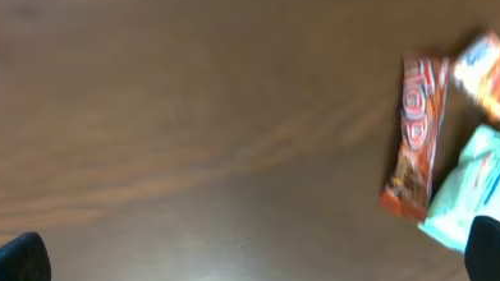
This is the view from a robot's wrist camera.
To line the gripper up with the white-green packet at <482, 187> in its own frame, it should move 22.7 cm to the right and 16.5 cm down.
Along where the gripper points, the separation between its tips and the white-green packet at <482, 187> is 26.2 cm.
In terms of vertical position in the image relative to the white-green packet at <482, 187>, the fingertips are further down.
